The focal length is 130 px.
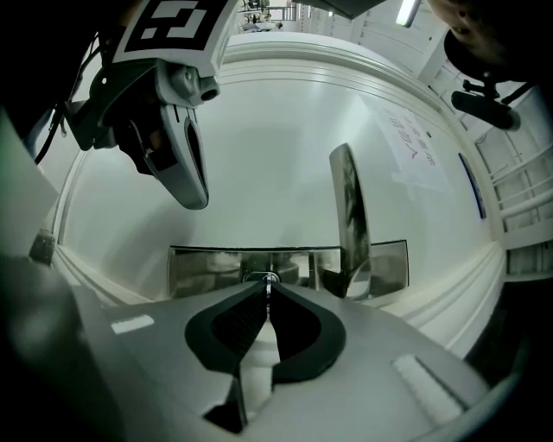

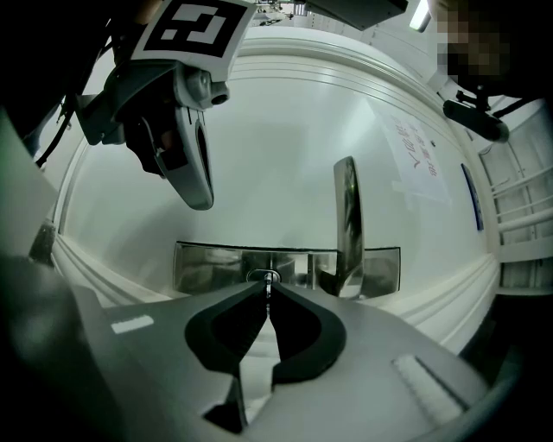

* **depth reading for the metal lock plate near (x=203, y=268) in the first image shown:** 13.9 centimeters
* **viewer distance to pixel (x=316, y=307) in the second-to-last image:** 6.9 centimeters
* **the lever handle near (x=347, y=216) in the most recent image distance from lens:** 10.6 centimeters
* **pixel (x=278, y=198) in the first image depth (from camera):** 16.7 centimeters
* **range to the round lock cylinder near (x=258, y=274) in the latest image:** 14.5 centimeters
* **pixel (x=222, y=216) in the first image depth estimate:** 16.1 centimeters
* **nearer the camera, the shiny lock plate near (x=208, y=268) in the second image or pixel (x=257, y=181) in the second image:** the shiny lock plate near (x=208, y=268) in the second image
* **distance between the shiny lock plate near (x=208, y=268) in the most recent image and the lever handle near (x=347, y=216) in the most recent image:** 16.7 centimeters
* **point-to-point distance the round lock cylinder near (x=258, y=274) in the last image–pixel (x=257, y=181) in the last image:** 12.5 centimeters
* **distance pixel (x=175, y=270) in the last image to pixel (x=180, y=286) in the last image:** 2.2 centimeters
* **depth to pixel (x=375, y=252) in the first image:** 14.4 centimeters
